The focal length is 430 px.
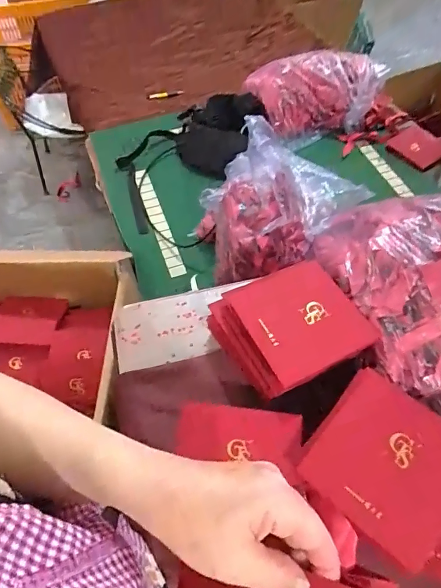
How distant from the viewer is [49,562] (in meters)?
0.219

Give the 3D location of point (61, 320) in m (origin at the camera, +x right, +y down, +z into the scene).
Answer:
(-0.332, 0.055, 0.906)

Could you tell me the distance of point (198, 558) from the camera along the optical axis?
244 millimetres

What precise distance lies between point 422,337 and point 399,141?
93.6cm

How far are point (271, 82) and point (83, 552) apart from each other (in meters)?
1.293

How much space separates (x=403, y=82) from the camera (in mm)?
1760

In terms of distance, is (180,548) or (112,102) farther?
(112,102)

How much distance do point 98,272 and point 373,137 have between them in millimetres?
897

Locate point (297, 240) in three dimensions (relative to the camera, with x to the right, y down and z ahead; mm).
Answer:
(128, -88, 720)

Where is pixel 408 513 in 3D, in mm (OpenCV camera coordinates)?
(185, 216, 426)

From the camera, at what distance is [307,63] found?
125.4cm

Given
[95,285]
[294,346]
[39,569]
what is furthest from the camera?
[95,285]

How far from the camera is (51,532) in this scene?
0.232 m

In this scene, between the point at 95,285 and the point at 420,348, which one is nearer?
the point at 420,348

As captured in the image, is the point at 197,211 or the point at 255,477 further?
the point at 197,211

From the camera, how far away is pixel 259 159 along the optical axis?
2.487 ft

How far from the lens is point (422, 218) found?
1.904 ft

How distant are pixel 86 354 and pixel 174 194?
0.632 metres

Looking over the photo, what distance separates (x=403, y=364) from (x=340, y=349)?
8.0 centimetres

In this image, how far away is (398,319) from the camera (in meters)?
0.543

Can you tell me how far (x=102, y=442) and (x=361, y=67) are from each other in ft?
4.299

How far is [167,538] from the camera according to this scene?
0.247m

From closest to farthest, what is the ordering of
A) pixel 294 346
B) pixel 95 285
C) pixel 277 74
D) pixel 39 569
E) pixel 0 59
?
pixel 39 569 < pixel 294 346 < pixel 95 285 < pixel 277 74 < pixel 0 59
